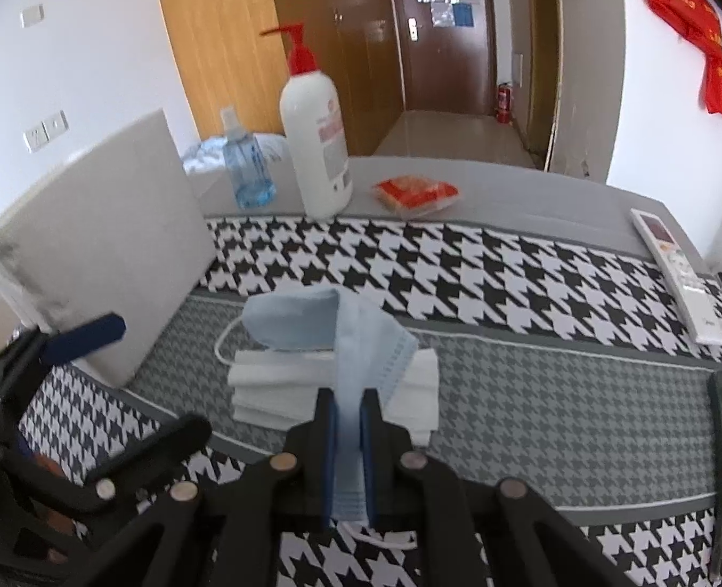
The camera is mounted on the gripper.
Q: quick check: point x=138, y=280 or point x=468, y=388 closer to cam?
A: point x=468, y=388
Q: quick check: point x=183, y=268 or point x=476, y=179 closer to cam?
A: point x=183, y=268
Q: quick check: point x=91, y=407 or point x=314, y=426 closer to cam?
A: point x=314, y=426
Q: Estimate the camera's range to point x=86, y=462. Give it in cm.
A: 15.4
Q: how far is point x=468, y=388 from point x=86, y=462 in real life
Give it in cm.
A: 27.8
